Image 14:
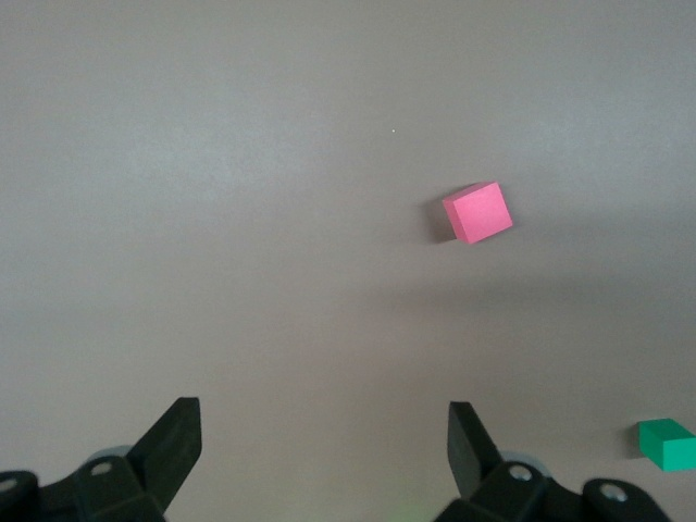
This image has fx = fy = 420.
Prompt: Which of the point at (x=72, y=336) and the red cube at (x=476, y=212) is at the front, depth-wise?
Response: red cube at (x=476, y=212)

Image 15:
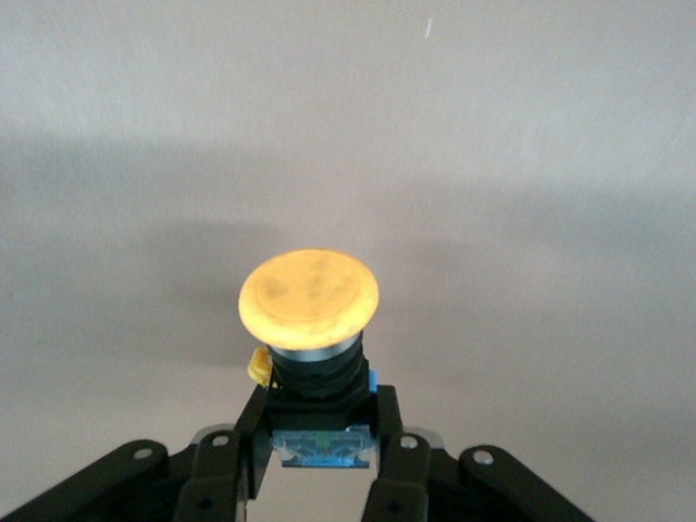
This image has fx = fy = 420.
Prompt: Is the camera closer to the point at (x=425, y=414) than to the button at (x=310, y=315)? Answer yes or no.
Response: no

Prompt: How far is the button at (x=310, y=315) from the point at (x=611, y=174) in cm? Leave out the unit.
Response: 18.4

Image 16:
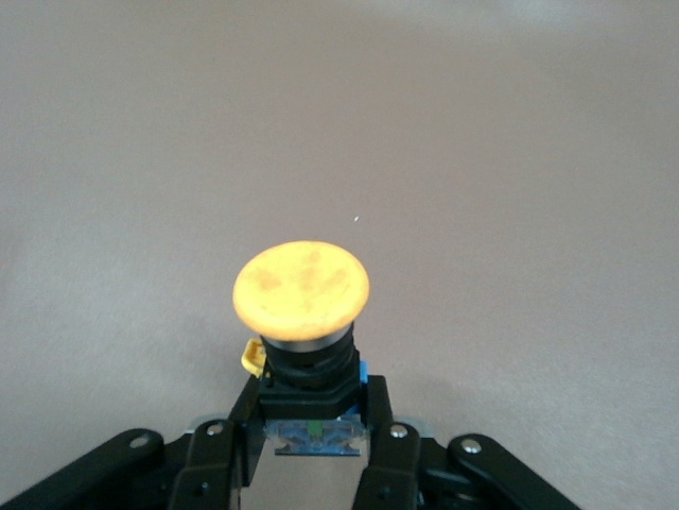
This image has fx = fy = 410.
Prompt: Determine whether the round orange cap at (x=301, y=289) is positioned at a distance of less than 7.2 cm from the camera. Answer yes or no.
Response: no

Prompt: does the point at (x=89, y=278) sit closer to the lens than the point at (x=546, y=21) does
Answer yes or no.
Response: yes

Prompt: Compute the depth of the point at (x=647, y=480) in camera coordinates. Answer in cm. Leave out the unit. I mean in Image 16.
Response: 19.0

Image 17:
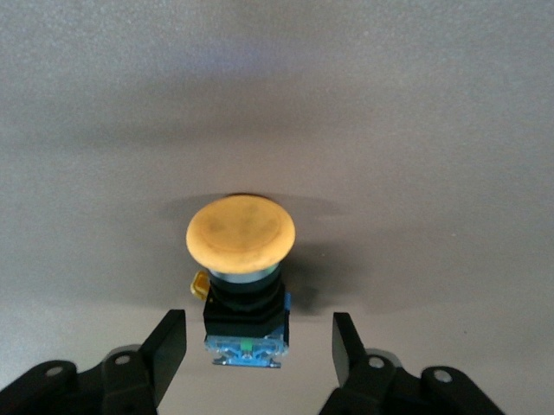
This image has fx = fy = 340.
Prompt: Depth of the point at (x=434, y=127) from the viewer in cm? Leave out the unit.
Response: 11.3

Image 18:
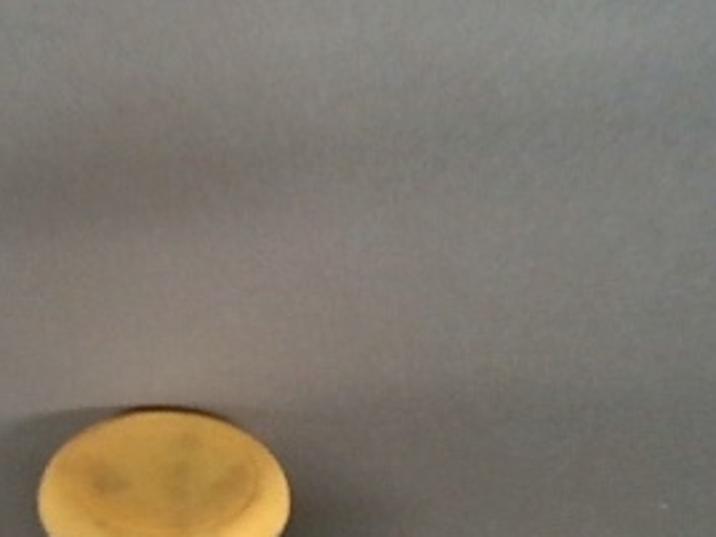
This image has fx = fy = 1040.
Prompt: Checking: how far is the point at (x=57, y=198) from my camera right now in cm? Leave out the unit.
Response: 15.3

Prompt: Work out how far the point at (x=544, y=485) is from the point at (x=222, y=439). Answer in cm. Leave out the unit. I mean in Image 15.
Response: 8.4

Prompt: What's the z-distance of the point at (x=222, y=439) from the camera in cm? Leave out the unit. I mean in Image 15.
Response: 11.7

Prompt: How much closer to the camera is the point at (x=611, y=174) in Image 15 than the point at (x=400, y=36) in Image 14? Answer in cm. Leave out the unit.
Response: 32.3

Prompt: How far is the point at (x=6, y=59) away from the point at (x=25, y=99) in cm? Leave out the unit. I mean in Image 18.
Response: 0.6

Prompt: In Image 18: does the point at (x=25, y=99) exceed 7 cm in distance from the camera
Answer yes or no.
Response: yes

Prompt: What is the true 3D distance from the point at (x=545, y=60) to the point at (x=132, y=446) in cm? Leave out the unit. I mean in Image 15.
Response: 22.6

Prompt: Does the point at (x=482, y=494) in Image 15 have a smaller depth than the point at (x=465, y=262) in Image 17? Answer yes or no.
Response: yes

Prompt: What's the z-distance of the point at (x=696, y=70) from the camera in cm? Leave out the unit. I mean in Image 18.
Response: 15.7

